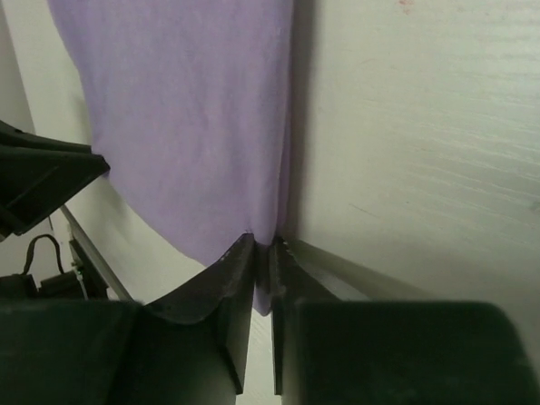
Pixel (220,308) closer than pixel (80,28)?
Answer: yes
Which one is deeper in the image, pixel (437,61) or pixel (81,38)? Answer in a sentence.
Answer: That's pixel (81,38).
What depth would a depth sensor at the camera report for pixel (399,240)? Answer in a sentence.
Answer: The camera is 10.6cm from pixel (399,240).
